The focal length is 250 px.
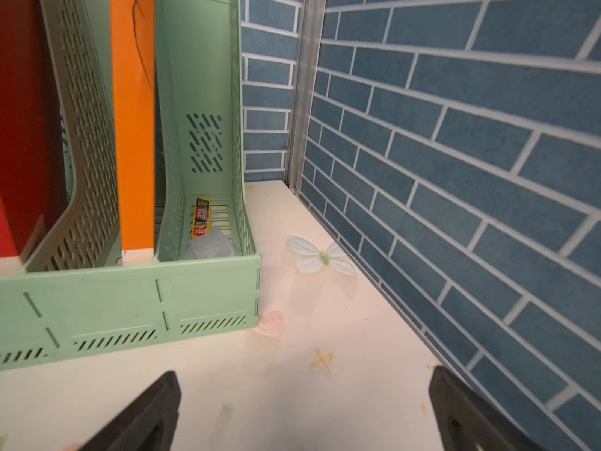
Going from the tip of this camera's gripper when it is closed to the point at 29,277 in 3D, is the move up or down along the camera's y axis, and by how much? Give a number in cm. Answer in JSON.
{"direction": "up", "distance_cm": 2.0}

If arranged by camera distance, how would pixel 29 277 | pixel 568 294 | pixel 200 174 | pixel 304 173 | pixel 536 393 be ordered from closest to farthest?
pixel 29 277 < pixel 568 294 < pixel 536 393 < pixel 200 174 < pixel 304 173

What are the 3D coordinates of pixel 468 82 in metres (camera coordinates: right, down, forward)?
(0.179, -0.142, 0.277)

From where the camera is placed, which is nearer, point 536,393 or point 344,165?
point 536,393

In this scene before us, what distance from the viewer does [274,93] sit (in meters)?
0.525

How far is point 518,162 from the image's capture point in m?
0.244

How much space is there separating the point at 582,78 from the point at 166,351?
409 millimetres

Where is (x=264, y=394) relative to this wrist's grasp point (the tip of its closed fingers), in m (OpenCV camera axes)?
(-0.031, 0.084, 0.124)

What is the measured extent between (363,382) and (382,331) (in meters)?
0.067

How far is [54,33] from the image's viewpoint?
212 mm

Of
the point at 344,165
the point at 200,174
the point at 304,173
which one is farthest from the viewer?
the point at 304,173

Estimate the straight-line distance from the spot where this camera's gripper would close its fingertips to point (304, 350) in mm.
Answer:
177

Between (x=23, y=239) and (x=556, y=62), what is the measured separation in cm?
43.2

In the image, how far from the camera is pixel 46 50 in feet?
0.722

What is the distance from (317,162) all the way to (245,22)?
10.28 inches

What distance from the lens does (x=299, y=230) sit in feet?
1.433

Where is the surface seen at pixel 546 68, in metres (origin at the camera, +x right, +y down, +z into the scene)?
(0.209, -0.124, 0.221)

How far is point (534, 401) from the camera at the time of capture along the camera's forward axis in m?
0.250

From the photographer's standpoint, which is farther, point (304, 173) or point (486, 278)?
point (304, 173)

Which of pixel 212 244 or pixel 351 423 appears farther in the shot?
pixel 212 244

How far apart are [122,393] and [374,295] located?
28.2 cm

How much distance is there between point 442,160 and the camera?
1.025 feet

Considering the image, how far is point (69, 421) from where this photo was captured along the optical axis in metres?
0.184

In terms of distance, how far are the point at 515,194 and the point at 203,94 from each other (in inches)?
15.62

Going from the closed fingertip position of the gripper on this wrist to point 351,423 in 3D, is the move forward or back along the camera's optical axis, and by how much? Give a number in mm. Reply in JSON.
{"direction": "forward", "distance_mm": 115}

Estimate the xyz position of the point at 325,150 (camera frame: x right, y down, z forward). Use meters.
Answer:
(0.051, -0.141, 0.517)

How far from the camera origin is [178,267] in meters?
0.197
